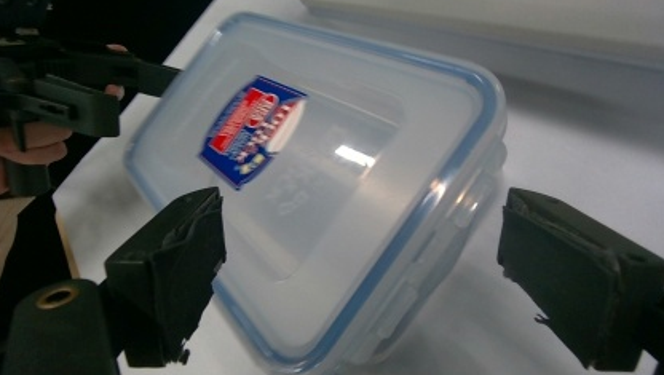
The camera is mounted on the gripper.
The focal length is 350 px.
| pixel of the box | column 321, row 179 |
